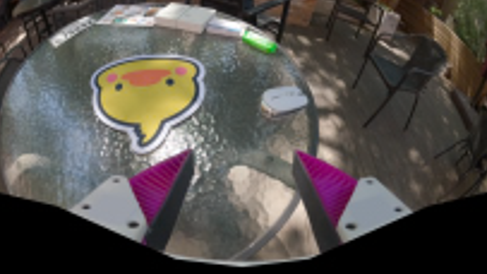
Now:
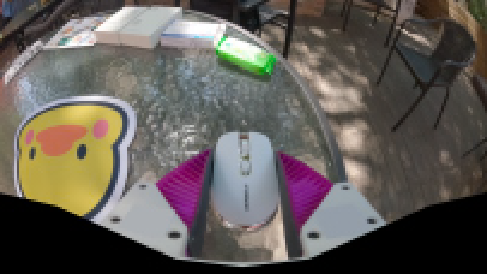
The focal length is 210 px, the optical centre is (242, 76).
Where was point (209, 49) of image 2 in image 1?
[237, 38]
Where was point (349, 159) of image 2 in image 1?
[323, 145]
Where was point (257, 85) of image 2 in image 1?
[267, 57]
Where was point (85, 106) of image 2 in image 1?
[161, 60]
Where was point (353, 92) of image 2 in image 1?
[330, 92]
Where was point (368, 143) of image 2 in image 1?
[341, 133]
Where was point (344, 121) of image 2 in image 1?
[320, 114]
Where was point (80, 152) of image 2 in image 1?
[168, 82]
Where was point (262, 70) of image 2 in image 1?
[269, 50]
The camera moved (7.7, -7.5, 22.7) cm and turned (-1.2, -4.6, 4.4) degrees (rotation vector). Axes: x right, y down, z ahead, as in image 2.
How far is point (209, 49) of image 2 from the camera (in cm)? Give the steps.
Same point in image 1: (237, 38)
Lens distortion: small
Without the rotation = (237, 38) rotated by (1.2, 4.6, -4.4) degrees = (251, 33)
Disparity in x = 251 - 209 = 42 px
Pixels from centre = 251 - 242 = 9 px
Depth = (focal length * move right - pixels from centre * move ahead) / disparity = (210 * 7.7 - 9 * 22.7) / 42 = (1617 - 204.3) / 42 = 1412.7 / 42 = 33.6 cm
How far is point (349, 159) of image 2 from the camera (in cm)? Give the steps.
Same point in image 1: (323, 145)
Lens distortion: too large to triangulate
Depth by eye ≈ 95.2 cm
